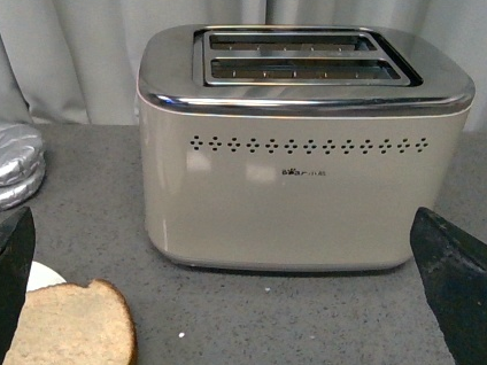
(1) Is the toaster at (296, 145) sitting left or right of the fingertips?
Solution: right
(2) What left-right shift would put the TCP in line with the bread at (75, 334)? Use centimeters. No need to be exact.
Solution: left: 8 cm
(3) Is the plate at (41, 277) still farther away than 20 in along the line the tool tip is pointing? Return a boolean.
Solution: false
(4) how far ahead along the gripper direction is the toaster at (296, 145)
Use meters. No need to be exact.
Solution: 0.20 m
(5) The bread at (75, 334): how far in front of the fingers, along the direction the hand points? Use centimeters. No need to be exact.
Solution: 13 cm
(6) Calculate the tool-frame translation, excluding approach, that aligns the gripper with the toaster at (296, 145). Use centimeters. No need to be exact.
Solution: right: 8 cm, then down: 11 cm
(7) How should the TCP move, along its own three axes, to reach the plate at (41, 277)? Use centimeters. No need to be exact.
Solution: left: 13 cm, then down: 25 cm, then forward: 20 cm
